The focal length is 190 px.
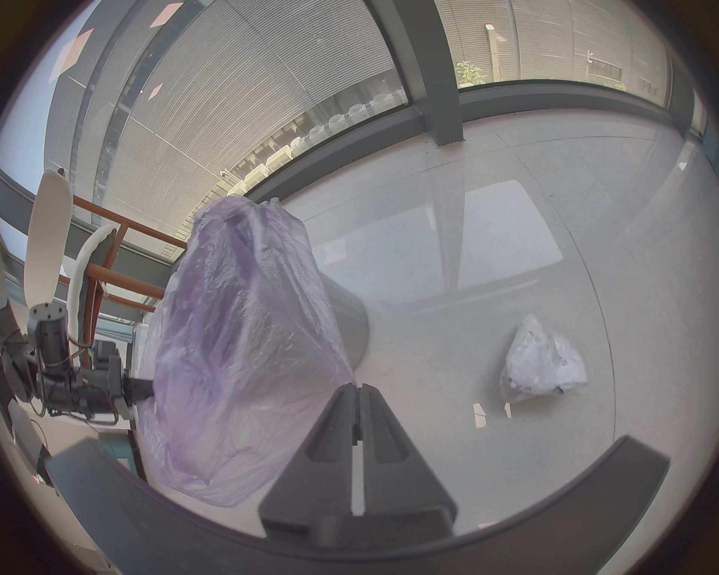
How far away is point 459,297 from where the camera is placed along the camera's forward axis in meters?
0.276

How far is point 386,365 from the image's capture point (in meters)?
0.296

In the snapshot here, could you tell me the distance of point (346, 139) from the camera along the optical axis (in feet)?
1.412

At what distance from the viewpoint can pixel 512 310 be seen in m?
0.236

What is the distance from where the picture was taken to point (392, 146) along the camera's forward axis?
1.380 ft

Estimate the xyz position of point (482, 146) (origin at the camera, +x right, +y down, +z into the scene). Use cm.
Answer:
(27.0, -31.0, 31.7)

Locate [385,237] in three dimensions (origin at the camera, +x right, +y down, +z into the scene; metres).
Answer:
(0.051, -0.098, 0.361)

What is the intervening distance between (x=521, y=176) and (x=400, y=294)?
1.096ft

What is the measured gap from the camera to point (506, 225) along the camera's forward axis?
268 mm

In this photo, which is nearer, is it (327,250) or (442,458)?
(442,458)

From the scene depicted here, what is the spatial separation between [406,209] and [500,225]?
175 millimetres

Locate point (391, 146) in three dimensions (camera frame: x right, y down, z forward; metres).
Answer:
(0.082, -0.362, 0.422)

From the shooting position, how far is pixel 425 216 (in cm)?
33.7

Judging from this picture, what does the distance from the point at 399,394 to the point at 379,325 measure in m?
0.114

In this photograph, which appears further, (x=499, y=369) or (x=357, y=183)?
(x=357, y=183)

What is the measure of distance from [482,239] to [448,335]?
0.554 ft

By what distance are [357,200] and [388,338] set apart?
0.309m

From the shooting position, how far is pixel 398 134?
1.289ft

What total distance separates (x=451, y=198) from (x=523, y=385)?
1.059 ft

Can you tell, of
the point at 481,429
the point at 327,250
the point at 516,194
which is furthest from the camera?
the point at 327,250

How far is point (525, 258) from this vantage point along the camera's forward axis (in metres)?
0.243

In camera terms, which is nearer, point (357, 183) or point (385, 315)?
point (385, 315)

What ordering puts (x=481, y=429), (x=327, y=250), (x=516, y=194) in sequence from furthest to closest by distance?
(x=327, y=250), (x=516, y=194), (x=481, y=429)
